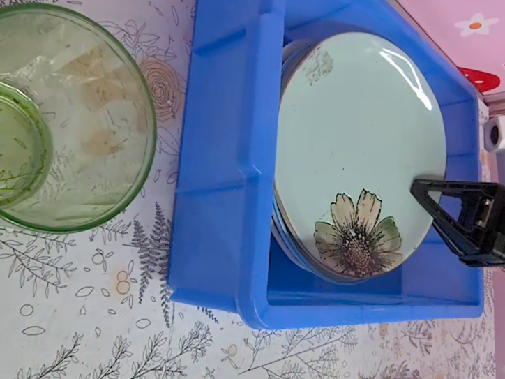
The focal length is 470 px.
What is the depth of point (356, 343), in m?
0.491
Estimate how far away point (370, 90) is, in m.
0.433
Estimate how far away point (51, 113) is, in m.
0.264
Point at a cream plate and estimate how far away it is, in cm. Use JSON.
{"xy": [363, 121], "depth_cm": 43.3}
